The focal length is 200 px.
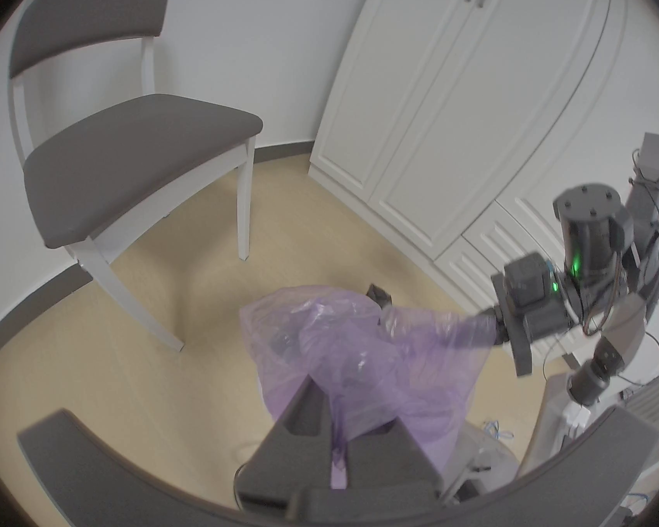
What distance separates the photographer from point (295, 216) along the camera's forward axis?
0.83 meters

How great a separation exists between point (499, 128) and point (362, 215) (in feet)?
2.24

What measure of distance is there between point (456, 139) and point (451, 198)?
0.697 feet

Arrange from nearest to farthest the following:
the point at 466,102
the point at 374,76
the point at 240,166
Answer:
the point at 240,166 < the point at 466,102 < the point at 374,76

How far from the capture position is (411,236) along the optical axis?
32.80 inches

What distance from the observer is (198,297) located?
513mm

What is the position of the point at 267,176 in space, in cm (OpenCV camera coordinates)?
(-31.5, -43.8, 94.3)

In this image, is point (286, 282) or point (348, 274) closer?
point (286, 282)

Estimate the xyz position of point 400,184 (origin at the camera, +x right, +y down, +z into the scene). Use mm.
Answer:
(289, -321, 753)

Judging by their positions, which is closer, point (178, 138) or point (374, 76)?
point (178, 138)

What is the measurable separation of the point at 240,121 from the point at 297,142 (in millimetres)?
933

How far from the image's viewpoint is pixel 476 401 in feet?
1.86

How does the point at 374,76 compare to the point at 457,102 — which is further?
the point at 374,76

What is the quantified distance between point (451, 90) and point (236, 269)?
0.92 metres

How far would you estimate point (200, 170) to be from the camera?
258 millimetres

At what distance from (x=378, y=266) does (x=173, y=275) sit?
73.7cm

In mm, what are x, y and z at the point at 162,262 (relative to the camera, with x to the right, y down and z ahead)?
(-524, 4, 523)

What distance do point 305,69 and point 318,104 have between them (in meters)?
0.24

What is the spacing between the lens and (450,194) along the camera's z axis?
643 mm

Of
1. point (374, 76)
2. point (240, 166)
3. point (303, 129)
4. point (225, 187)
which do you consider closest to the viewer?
point (240, 166)

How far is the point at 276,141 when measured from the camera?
3.192ft

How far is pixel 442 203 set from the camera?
0.68 m

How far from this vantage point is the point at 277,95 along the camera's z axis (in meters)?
0.75
